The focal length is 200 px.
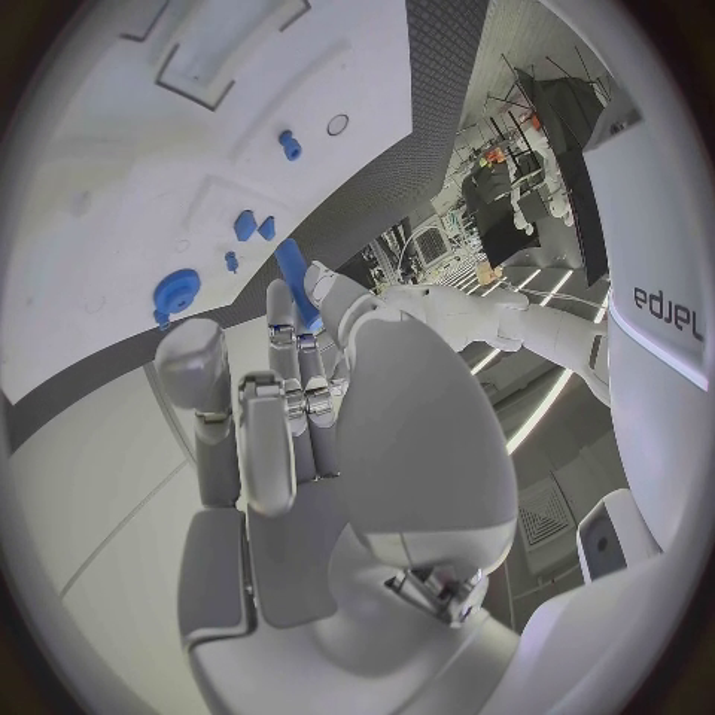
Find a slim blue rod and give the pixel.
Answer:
(294, 273)

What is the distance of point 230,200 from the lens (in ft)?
0.481

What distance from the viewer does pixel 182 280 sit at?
0.177 m

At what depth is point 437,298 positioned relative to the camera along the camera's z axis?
0.375m

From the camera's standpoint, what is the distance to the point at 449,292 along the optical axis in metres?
0.376

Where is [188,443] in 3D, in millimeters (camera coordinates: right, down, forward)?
(-821, 352, 787)

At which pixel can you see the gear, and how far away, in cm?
[178, 292], 17.9 cm

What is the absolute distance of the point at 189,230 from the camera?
0.140 m

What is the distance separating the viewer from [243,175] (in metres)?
0.132

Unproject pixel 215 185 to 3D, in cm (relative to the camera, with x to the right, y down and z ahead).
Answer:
(-11.3, -11.4, 12.2)

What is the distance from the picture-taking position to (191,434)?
2.647 feet

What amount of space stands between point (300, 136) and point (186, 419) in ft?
3.658

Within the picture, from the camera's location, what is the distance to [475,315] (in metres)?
0.373
